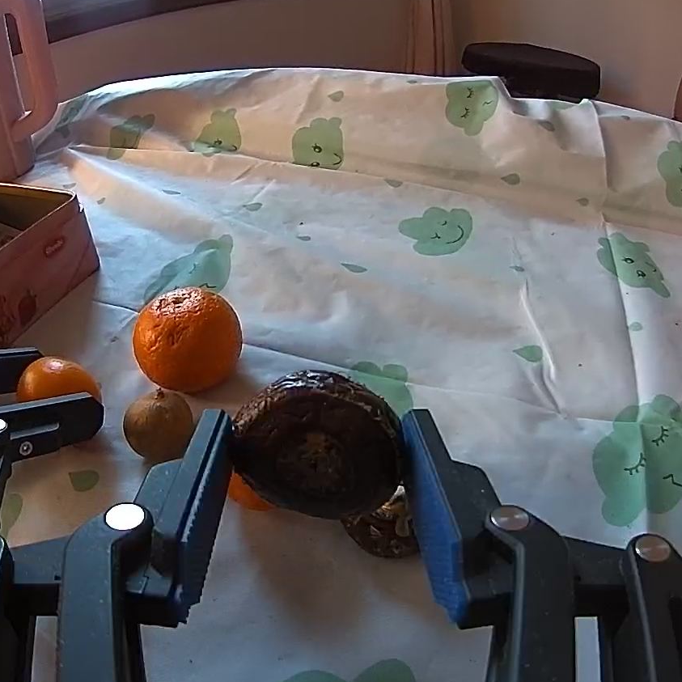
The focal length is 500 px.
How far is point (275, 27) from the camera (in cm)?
154.7
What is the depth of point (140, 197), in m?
0.345
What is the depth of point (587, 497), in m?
0.144
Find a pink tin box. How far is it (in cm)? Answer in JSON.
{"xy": [7, 252], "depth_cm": 22.2}
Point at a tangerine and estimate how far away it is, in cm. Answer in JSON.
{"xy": [187, 340], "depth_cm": 18.5}
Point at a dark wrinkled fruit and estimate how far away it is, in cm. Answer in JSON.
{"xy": [317, 445], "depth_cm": 10.5}
